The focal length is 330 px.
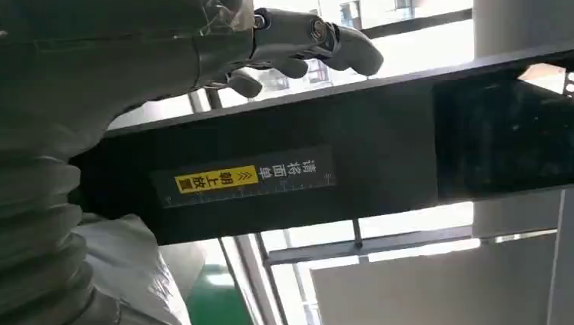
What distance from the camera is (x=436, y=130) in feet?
1.088

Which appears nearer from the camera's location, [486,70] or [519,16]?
[486,70]

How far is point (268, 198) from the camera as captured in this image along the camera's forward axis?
38.2 cm

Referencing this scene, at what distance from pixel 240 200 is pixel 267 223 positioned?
0.044 metres

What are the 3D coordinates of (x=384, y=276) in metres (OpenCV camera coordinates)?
(0.639, 0.743, 2.128)

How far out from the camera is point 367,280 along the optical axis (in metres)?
2.147

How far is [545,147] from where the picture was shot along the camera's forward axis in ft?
1.054

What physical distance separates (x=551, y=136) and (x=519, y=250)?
2134 millimetres

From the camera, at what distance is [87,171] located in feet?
1.289

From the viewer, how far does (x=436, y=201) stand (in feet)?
1.181

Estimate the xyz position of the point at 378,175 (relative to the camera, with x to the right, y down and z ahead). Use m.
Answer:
(0.101, 0.014, 0.357)

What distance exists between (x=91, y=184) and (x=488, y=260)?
2.300 metres

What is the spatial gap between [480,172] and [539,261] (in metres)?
2.232

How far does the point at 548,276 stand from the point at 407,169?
2.354m

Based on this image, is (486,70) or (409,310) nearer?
(486,70)

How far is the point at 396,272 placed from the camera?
6.938 feet

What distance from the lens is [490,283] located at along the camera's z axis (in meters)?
2.055

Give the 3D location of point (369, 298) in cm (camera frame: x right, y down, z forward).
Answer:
(54.6, 90.1, 216.3)

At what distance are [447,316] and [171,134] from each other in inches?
93.43

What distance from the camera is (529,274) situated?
2010mm

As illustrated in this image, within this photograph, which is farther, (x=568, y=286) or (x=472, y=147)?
(x=568, y=286)
